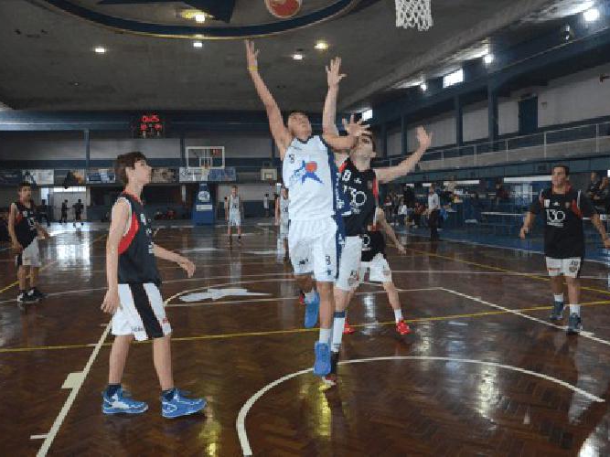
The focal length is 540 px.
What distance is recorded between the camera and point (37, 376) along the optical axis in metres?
4.67

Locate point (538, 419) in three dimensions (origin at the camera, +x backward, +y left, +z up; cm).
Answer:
(-355, -154, -126)

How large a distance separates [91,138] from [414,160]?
118 feet

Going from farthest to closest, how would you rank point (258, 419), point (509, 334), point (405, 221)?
1. point (405, 221)
2. point (509, 334)
3. point (258, 419)

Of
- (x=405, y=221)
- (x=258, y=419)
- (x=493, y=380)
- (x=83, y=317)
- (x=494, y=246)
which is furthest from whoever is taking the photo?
(x=405, y=221)

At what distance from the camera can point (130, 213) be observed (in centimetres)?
365

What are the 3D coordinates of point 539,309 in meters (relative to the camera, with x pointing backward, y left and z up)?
(-7.02, -3.06, -1.06)

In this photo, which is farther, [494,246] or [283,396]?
[494,246]

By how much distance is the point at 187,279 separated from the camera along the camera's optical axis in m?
10.2

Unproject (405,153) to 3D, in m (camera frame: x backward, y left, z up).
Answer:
(-30.96, -5.80, 4.34)

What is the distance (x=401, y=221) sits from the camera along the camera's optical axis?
2470cm

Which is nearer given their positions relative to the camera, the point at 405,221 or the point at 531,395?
the point at 531,395

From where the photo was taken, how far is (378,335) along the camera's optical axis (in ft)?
19.0

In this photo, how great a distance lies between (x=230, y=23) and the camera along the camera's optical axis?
1792cm

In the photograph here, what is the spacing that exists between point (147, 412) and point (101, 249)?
13.8 meters

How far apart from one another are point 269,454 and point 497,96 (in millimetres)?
22131

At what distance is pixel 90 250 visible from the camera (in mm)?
16059

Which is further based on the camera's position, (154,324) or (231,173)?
(231,173)

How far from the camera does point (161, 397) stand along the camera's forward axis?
3807mm

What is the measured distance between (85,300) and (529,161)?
15750 millimetres

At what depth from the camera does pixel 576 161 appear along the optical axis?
16916mm

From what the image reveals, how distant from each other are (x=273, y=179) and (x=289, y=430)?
3292cm

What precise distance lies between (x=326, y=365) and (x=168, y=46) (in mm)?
18612
